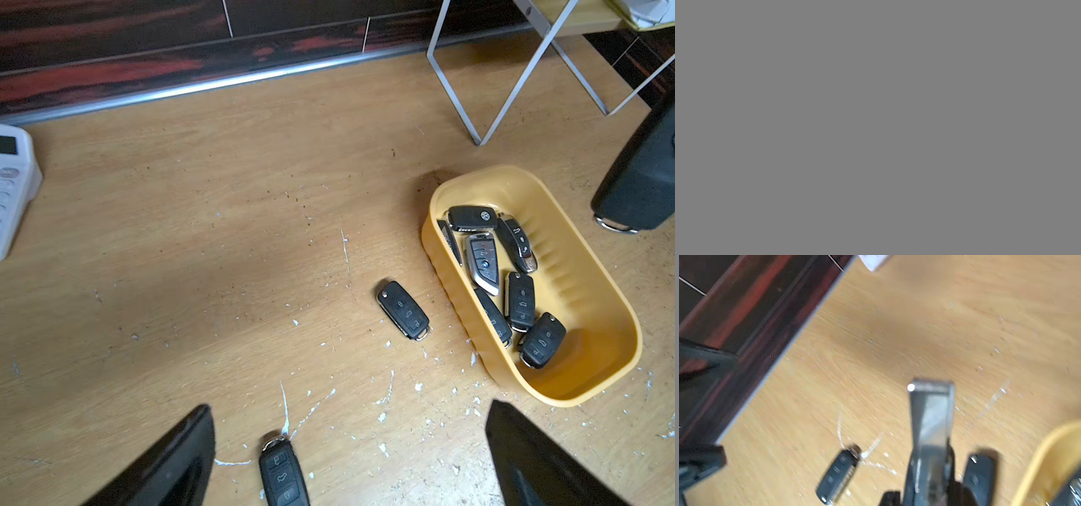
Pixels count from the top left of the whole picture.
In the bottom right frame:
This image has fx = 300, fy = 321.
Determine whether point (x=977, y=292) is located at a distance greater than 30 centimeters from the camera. Yep
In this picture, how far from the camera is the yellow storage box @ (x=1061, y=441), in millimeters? 250 millimeters
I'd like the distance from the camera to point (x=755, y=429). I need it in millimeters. 600 millimeters
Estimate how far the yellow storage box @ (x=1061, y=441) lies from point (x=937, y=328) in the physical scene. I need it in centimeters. 24.8 centimeters
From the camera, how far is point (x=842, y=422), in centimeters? 48.5 centimeters
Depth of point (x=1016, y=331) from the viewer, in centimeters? 37.5 centimeters
